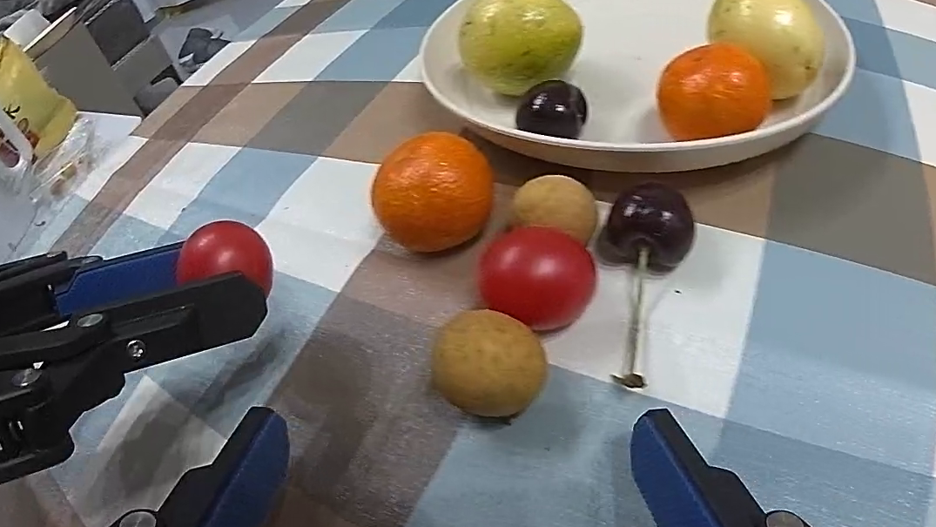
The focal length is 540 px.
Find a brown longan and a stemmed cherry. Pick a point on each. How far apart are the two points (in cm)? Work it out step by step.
Brown longan: pixel (488, 362), depth: about 11.2 cm
Stemmed cherry: pixel (647, 221), depth: about 12.8 cm
Offset in the image plane: about 5.2 cm
Depth offset = 12.8 - 11.2 = 1.6 cm
Distance = sqrt(offset in the image plane^2 + depth offset^2) = sqrt(5.2^2 + 1.6^2) = 5.4 cm
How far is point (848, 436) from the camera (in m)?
0.09
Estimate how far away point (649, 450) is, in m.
0.10
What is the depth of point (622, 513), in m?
0.10
